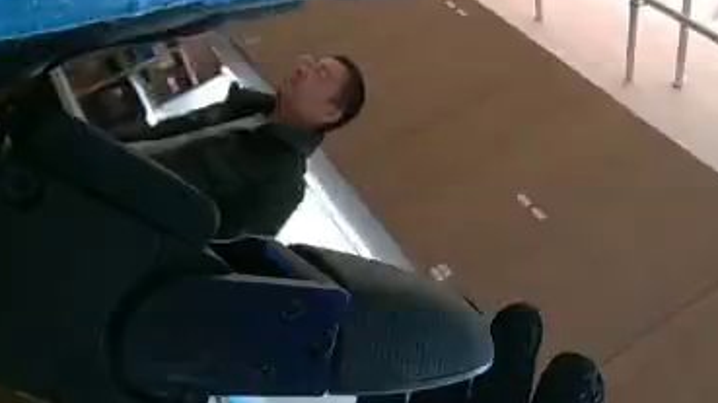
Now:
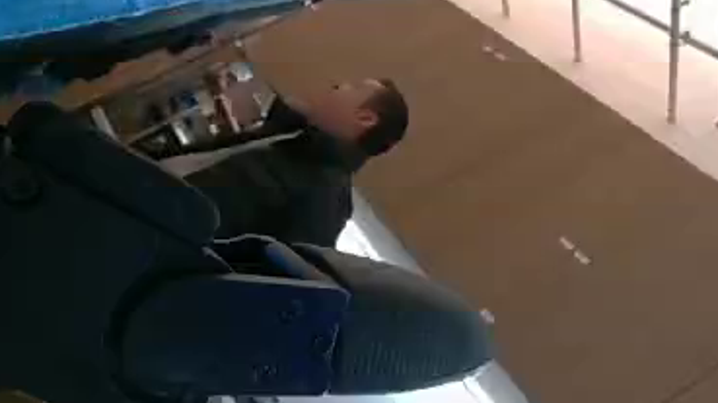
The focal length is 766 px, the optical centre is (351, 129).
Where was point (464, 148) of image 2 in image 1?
[424, 105]
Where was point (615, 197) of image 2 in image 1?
[573, 155]
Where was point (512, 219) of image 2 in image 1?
[471, 175]
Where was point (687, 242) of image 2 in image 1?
[641, 199]
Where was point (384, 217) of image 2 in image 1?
[344, 172]
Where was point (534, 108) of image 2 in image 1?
[495, 65]
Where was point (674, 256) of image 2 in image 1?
[628, 212]
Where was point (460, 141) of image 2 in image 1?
[421, 97]
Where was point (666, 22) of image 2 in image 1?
out of view
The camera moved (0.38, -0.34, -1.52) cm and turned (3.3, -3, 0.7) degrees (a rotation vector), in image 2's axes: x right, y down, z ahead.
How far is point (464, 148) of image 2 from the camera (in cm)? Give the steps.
Match in image 1: (424, 105)
Lens distortion: small
Corrected for the turn = (424, 105) rotated by (-3.3, 3, -0.7) degrees = (465, 148)
Parallax in x = 465 − 464 = 1 px, too small to triangulate
Depth by eye ≈ 260.2 cm
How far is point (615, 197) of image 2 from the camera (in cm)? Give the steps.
Match in image 1: (573, 155)
Lens distortion: small
Corrected for the turn = (573, 155) rotated by (-3.3, 3, -0.7) degrees = (619, 197)
Parallax in x = 619 − 615 = 4 px, too small to triangulate
Depth by eye ≈ 225.0 cm
